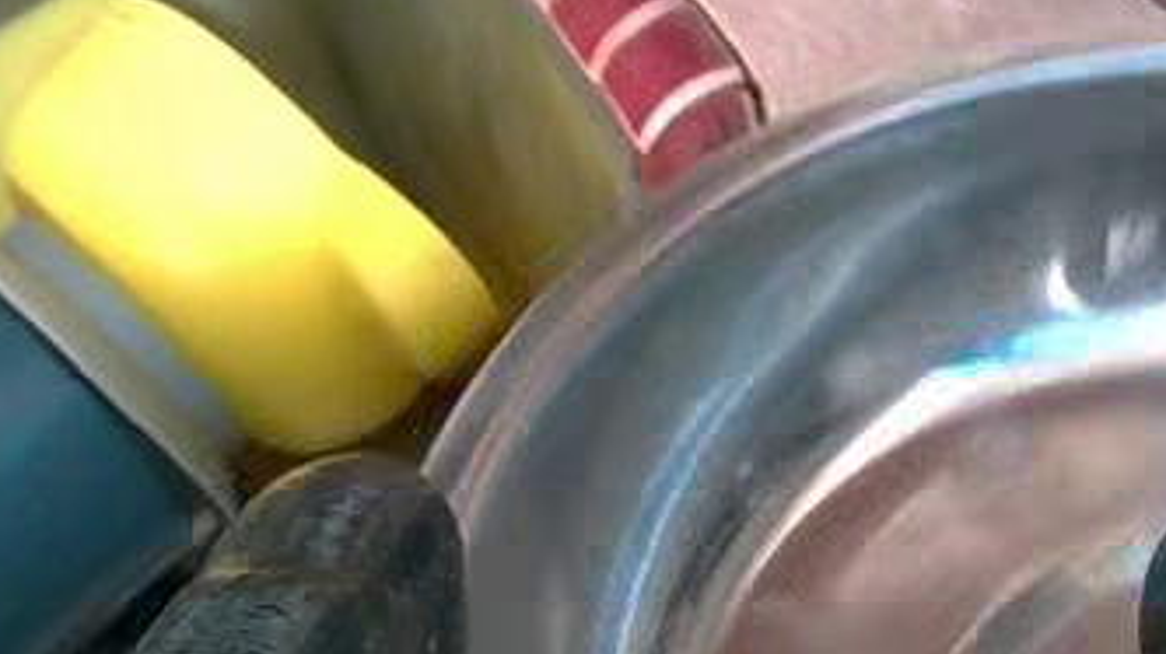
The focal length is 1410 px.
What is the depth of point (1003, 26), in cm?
20.3
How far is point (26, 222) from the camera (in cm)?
27.6
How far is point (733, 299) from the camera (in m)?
0.141
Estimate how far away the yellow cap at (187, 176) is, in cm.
28.1
